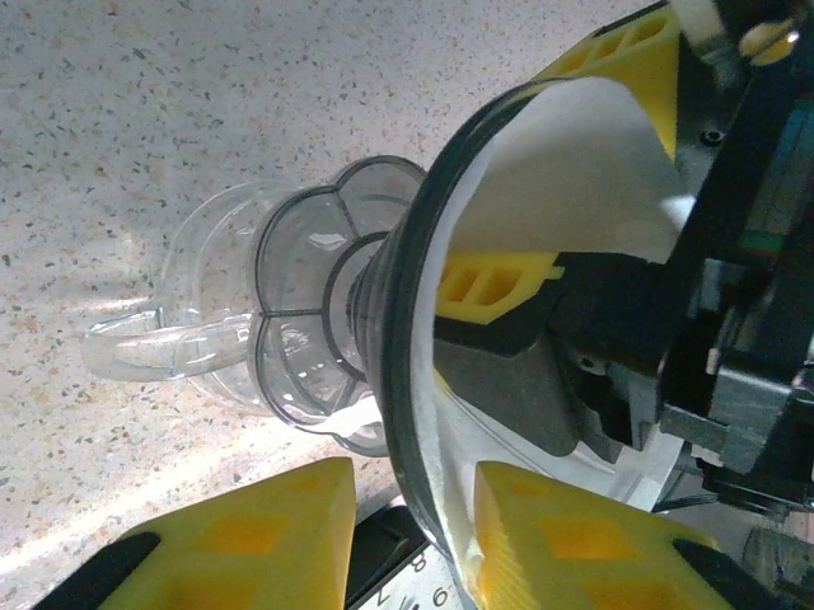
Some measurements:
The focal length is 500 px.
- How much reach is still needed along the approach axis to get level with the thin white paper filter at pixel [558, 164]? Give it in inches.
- 1.4 in
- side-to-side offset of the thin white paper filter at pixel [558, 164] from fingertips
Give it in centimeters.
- Right: 2.9 cm
